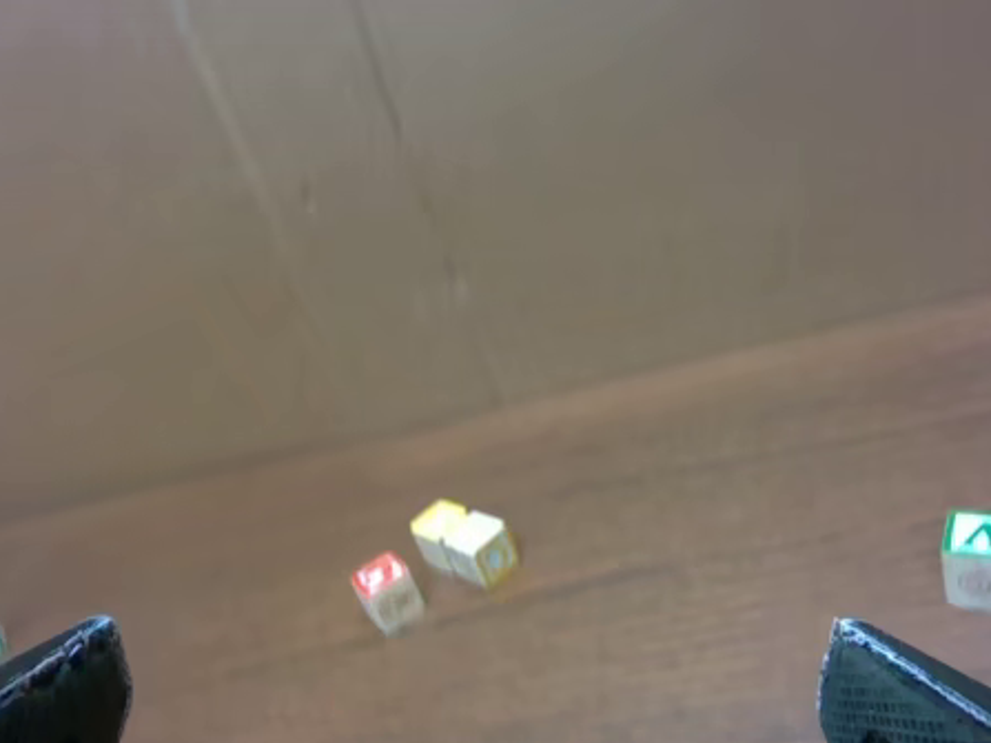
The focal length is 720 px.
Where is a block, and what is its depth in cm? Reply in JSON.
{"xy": [987, 546], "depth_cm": 29.7}
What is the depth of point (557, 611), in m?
0.403
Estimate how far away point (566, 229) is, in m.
0.589
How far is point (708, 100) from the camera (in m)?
0.525
